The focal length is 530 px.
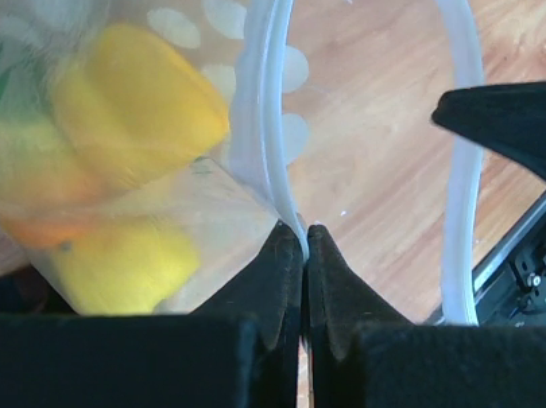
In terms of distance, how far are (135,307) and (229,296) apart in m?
0.218

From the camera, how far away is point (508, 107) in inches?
4.53

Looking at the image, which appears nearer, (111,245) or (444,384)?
(444,384)

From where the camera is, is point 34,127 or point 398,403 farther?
point 34,127

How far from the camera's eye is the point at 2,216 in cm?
30.2

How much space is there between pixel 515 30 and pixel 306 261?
0.526m

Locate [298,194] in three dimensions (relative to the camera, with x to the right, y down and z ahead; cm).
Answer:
(2.1, -0.8, 42.2)

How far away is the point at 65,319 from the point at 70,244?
27.3 centimetres

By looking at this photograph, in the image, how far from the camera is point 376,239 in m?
0.460

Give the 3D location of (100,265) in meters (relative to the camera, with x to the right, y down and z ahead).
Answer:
(-0.092, 0.033, 0.291)

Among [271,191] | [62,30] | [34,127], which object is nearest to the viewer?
[271,191]

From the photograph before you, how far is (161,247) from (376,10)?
286mm

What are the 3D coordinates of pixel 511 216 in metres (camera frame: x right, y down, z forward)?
(0.250, 0.013, 0.540)

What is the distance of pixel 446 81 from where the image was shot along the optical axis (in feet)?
1.602

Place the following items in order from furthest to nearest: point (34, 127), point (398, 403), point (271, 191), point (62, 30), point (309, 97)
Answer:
point (309, 97)
point (62, 30)
point (34, 127)
point (271, 191)
point (398, 403)

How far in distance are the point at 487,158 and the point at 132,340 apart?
1.765 ft

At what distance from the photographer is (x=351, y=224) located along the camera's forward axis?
0.447 meters

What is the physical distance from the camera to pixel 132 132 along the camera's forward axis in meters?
0.284

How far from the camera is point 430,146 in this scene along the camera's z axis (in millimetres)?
483

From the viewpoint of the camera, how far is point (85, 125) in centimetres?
28.3

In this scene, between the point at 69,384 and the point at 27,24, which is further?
the point at 27,24

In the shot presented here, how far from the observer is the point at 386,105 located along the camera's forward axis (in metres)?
0.457

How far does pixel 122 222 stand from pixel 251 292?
22.0 cm
